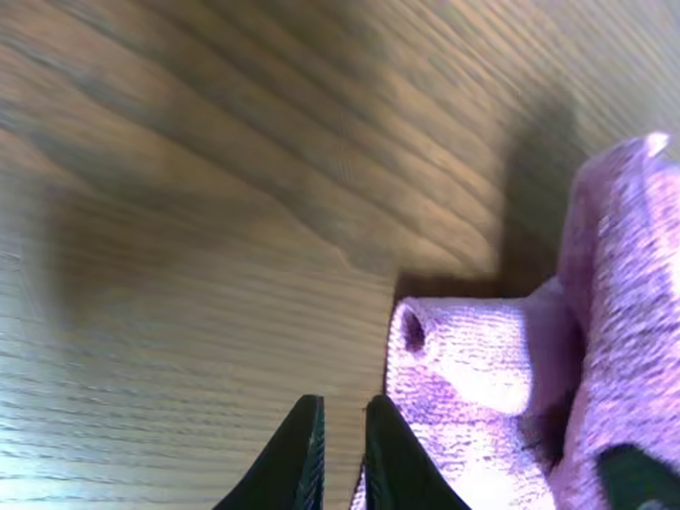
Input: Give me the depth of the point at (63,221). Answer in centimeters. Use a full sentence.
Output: The z-distance from the camera to the point at (63,221) is 11.6 centimeters.
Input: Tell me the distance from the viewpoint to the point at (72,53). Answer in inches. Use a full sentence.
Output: The estimated depth of the point at (72,53) from the camera is 4.4 inches.
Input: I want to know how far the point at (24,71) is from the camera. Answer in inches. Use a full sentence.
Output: Measured from the camera, the point at (24,71) is 4.3 inches away.
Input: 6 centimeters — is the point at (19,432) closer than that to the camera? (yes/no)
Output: no
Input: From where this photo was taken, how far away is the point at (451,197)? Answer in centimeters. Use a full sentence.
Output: The estimated depth of the point at (451,197) from the camera is 18.6 centimeters.
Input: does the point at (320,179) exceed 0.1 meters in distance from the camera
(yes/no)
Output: yes
